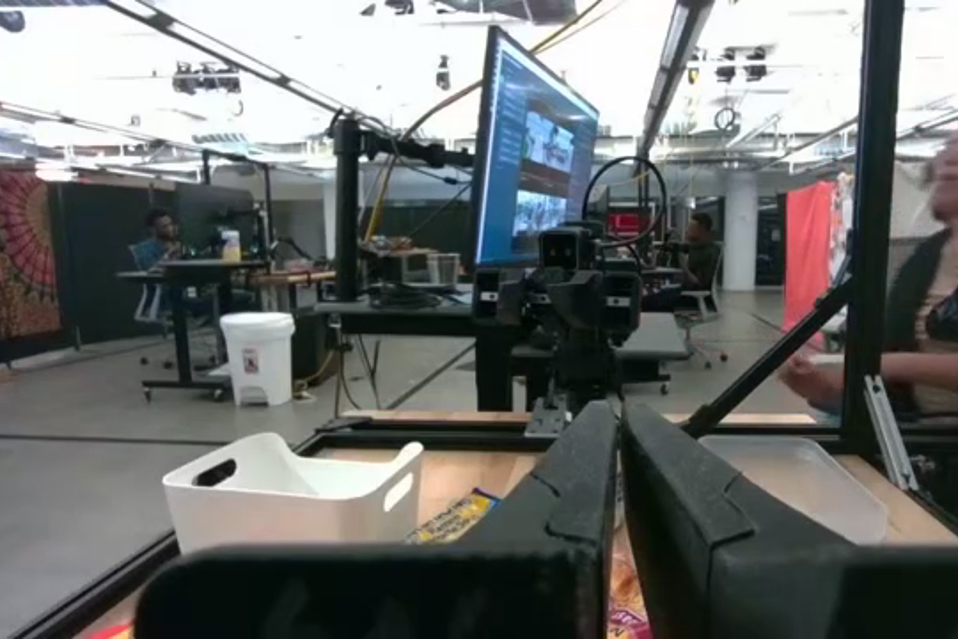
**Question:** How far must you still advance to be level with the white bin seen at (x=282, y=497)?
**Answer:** 10.9 inches

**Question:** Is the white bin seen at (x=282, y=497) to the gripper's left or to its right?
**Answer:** left

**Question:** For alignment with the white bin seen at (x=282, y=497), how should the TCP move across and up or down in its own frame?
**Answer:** left 9.2 inches, down 8.9 inches

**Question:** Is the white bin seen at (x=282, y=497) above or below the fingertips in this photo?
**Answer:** below

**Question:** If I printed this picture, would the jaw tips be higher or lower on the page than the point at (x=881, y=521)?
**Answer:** higher

